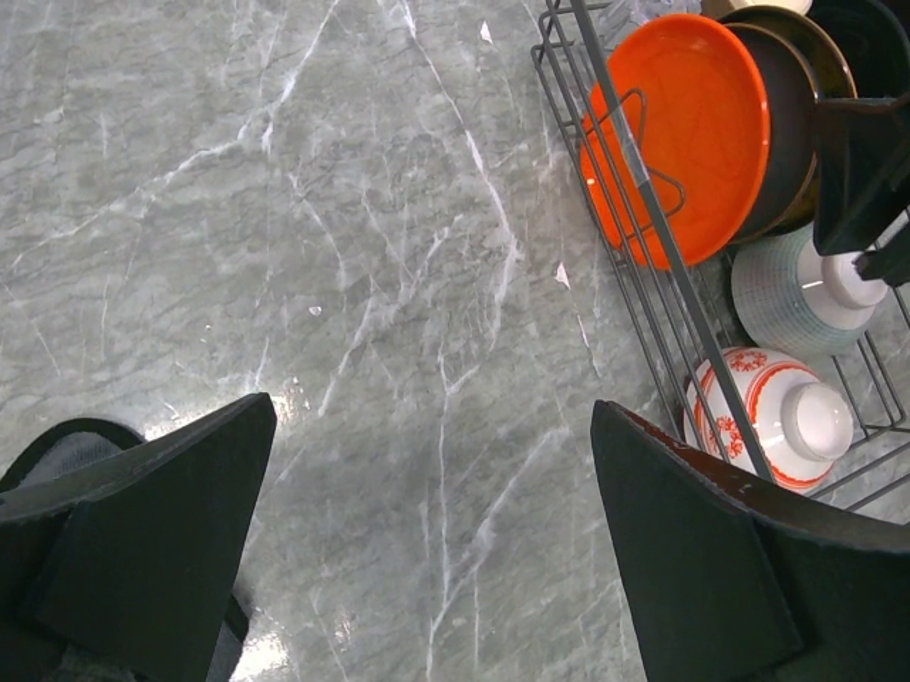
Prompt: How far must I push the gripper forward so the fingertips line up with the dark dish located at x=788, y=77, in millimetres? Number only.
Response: 242

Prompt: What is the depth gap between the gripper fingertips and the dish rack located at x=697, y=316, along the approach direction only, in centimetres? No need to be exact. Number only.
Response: 12

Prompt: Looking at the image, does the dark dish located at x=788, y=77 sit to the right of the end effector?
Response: yes

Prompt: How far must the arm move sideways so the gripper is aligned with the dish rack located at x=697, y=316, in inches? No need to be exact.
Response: right by 5

